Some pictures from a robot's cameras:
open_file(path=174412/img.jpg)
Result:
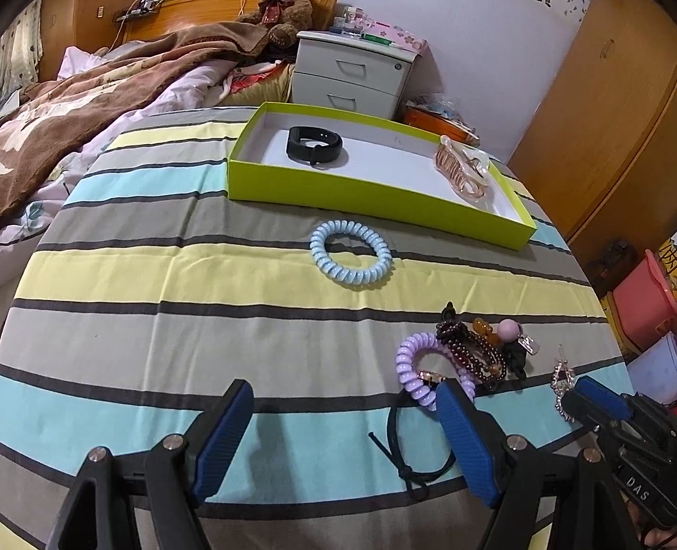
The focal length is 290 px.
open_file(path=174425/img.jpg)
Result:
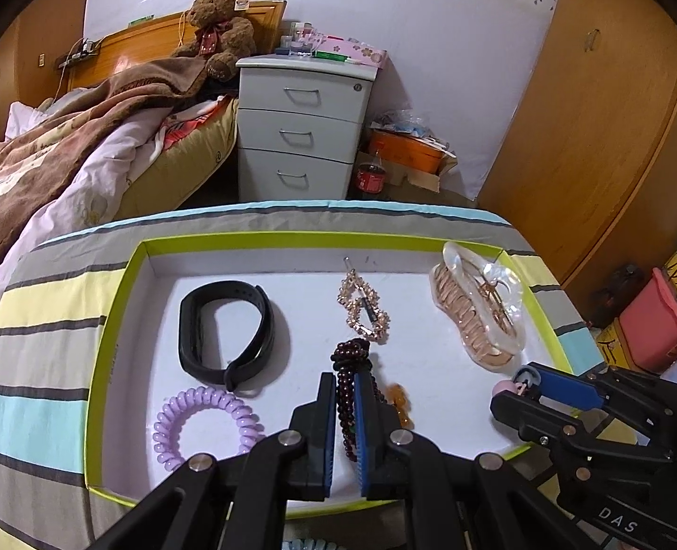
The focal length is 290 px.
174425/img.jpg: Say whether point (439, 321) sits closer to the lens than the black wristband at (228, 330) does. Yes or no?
no
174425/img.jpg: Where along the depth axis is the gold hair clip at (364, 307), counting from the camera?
Close to 7.2 in.
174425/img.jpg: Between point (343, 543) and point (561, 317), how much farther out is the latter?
Roughly 5.2 in farther from the camera.
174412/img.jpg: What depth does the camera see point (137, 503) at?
The camera is 2.9 in from point (137, 503).
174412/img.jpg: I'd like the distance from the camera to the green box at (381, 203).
8.3 in.
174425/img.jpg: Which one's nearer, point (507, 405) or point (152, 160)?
Point (507, 405) is in front.
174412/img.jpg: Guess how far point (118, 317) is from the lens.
Its depth is about 5.1 in.
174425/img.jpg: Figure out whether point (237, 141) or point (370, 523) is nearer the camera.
Closer: point (370, 523)
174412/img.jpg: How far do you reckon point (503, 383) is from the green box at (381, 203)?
My estimate is 6.0 in.
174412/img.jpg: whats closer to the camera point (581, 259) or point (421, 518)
Point (421, 518) is closer.
